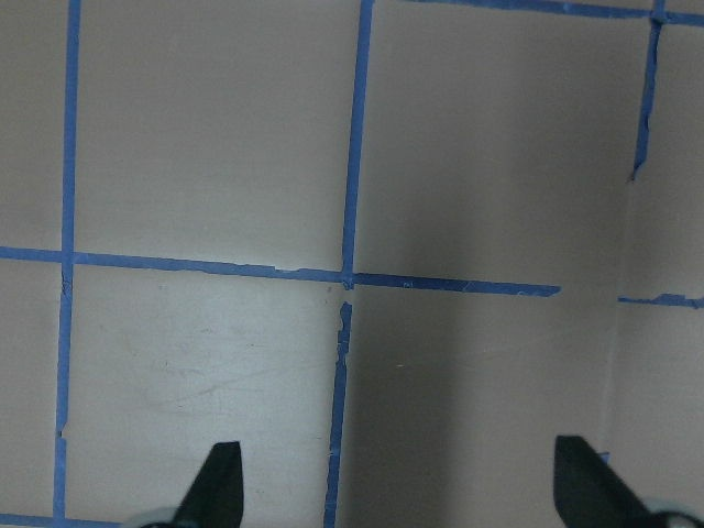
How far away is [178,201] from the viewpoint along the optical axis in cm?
43.5

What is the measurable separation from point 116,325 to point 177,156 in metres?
0.15

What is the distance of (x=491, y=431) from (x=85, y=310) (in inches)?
14.65

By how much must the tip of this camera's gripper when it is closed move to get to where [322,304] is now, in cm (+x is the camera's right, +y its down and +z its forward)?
(-4.0, -2.4, 28.4)

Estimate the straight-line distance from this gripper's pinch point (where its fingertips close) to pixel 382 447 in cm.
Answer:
31.4

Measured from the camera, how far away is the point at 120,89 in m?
0.43

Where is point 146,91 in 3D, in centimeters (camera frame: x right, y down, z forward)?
(-17.4, -14.6, 42.7)

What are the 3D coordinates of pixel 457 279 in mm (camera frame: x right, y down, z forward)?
(89, 12, 445)

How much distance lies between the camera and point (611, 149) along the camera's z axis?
0.44m

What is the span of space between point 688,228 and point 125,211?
48.7cm

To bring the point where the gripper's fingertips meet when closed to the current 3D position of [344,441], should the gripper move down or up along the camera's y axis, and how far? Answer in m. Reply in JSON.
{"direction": "down", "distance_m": 0.099}

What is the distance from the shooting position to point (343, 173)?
17.15 inches

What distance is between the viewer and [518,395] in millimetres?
455

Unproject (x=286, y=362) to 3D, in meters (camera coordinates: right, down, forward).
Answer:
(-0.060, 0.085, 0.448)

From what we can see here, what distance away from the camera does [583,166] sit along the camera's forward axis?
0.44m

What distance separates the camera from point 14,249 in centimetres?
43.6

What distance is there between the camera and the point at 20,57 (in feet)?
1.39

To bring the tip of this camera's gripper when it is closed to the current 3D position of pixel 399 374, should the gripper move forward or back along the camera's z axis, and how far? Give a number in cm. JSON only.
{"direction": "forward", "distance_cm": 29.1}

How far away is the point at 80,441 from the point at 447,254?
1.190 ft

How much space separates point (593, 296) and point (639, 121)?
155 millimetres

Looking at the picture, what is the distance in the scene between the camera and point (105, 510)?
45.6 cm
